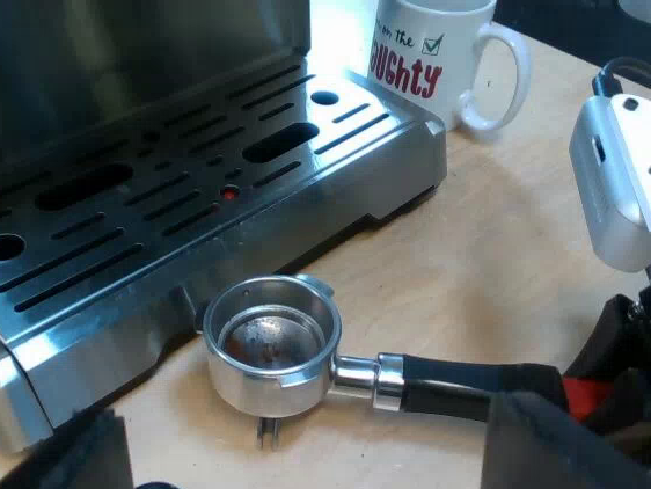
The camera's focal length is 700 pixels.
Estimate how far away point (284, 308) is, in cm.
32.7
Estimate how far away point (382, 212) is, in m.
0.43
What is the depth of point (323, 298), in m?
0.32
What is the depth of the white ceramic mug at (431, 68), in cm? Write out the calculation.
Real size ≈ 11.6 cm
Endpoints: (368, 68), (529, 68)
Size in the image = 529 − 368 = 161 px
Depth = focal length × real size ÷ size in the image = 700 × 11.6 ÷ 161 = 50.4 cm
